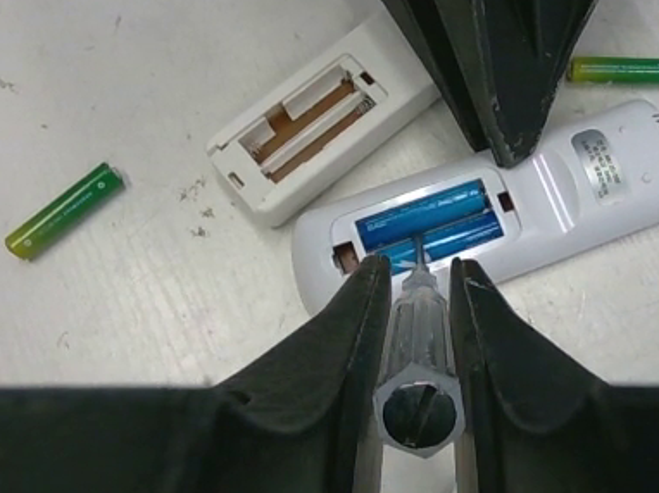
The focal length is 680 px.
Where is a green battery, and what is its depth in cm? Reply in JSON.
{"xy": [35, 237], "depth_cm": 23.5}
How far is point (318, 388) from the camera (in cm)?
7.9
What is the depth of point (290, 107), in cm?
24.1
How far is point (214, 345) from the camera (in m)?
0.232
